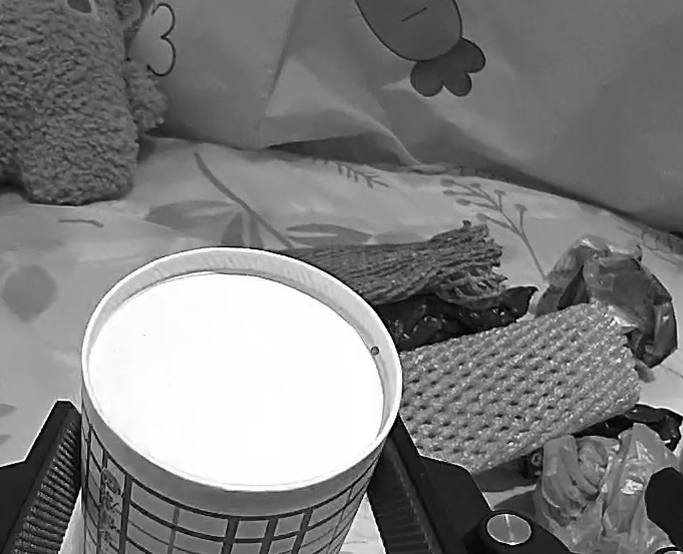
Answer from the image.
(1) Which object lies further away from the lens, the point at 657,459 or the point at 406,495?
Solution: the point at 657,459
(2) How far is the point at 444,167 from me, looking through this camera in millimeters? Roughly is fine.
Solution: 529mm
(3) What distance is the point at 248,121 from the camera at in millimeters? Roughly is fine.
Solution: 427mm
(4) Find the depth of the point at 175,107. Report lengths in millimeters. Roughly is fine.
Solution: 429mm
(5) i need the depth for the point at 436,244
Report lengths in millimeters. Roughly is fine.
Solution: 302mm
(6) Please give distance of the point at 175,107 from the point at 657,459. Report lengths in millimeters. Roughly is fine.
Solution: 384mm
